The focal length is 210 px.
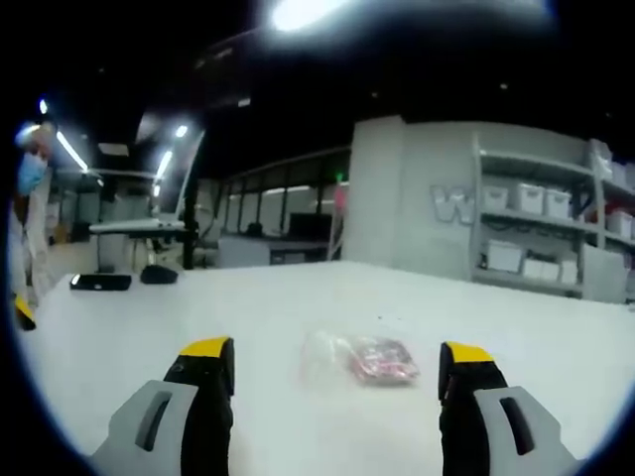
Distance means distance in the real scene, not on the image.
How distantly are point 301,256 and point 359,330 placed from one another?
2184mm

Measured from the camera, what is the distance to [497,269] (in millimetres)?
1614

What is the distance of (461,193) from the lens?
7.086 feet

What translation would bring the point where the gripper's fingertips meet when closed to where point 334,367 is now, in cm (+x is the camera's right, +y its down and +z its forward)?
(-0.8, 7.9, 7.8)

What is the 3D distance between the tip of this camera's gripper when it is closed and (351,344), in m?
0.154

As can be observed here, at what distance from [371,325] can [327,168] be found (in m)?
3.774

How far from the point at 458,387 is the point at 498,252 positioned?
221.7cm

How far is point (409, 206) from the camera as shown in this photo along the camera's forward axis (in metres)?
2.533

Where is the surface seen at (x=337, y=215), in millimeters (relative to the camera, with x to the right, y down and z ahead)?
(84, -402, 2779)

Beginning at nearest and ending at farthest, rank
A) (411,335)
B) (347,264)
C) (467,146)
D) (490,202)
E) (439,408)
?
(439,408) → (411,335) → (347,264) → (490,202) → (467,146)

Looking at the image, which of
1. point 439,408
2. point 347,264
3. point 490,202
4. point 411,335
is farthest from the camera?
point 490,202

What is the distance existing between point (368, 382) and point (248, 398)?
4.65 inches

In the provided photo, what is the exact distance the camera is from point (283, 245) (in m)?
2.247

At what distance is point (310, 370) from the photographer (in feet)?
0.639

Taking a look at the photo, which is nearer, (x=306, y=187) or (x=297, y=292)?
(x=297, y=292)

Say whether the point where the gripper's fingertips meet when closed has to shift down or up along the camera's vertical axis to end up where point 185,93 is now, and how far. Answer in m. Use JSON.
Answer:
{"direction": "up", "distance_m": 0.533}

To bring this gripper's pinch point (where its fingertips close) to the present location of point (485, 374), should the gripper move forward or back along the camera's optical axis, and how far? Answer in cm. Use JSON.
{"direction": "back", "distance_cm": 6.6}

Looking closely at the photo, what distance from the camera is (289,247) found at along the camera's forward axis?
2.314 m

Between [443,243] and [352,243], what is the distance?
1177mm

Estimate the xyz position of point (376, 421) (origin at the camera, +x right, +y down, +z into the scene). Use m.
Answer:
(0.036, 0.143, 0.123)

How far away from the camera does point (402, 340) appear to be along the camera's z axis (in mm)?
274

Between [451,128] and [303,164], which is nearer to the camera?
[451,128]

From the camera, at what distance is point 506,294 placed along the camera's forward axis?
548mm

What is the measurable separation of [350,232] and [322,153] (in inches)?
74.50

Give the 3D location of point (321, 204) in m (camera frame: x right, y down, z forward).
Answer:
(-0.175, -0.757, 3.822)

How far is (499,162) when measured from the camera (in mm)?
1452

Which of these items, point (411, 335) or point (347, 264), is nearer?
point (411, 335)
